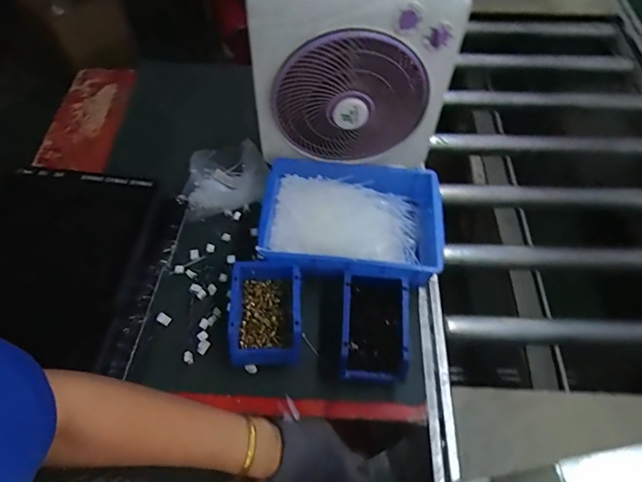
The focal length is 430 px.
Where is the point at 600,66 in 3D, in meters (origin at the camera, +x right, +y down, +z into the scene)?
(0.744, -0.465, 1.172)

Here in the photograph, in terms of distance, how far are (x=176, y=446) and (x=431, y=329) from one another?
0.47 metres

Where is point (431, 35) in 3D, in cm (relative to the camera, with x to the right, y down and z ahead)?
(16.5, -30.7, 65.2)

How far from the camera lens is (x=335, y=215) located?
2.504 feet

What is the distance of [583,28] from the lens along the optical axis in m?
1.27

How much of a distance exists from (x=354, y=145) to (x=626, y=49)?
959 mm

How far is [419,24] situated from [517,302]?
692 mm

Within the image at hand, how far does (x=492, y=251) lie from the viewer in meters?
0.85

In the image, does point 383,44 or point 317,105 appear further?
point 317,105

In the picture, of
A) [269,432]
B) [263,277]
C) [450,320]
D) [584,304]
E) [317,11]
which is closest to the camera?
[269,432]

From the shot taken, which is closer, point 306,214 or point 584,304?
point 306,214

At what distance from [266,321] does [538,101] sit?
2.970ft

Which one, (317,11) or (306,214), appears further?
(306,214)

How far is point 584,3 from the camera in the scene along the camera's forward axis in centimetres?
134.7

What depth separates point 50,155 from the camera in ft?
2.91

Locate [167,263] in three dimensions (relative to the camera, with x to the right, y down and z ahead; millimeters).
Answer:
(-263, 39, 738)

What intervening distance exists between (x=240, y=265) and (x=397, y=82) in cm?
39.3

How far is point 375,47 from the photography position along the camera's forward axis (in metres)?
0.66

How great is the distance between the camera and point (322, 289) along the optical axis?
75.9 cm

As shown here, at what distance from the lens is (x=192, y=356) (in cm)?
67.4

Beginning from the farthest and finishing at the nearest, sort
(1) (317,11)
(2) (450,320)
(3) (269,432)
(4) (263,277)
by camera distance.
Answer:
(2) (450,320)
(4) (263,277)
(1) (317,11)
(3) (269,432)

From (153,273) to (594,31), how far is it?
4.498 feet

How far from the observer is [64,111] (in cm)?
96.0
